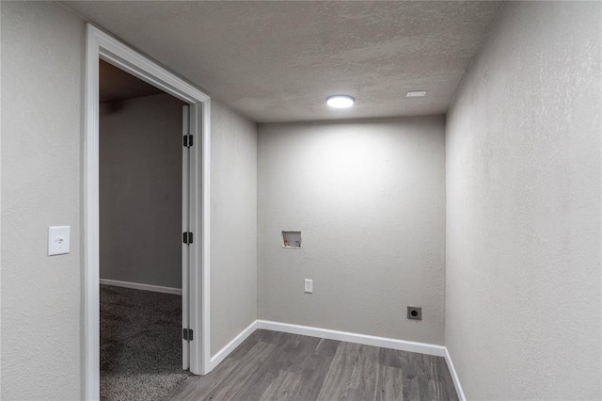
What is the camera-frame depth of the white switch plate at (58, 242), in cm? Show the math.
Opposite edges: (58, 226), (58, 255)
Physical size across the view ≈ 12.0 cm
Size in pixels = 255 - 226 = 29 px
Focal length ≈ 310 px
Distance = focal length × physical size / size in pixels = 310 × 12.0 / 29 = 128.3 cm
